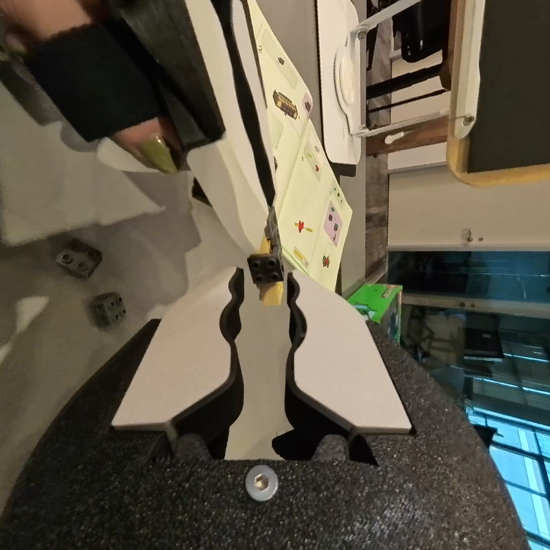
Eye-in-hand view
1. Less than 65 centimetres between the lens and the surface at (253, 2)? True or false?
True
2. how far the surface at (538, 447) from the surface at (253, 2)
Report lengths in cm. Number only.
614.3
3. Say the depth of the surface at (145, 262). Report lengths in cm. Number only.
18.4
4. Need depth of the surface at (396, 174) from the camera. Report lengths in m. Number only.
3.575
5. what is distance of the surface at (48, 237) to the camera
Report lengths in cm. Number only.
13.9
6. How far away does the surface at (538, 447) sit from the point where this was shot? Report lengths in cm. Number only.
407.8
